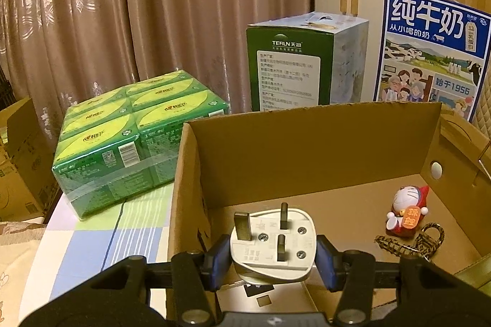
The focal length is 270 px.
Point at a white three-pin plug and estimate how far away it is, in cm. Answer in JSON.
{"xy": [272, 245], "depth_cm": 14.4}
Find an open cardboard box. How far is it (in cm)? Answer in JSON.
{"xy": [310, 141], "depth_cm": 30.0}
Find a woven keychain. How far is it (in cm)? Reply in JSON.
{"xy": [419, 243], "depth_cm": 28.0}
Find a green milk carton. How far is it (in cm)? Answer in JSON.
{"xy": [299, 62], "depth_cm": 32.6}
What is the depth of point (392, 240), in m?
0.289
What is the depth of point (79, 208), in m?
0.302
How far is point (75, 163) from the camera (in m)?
0.271
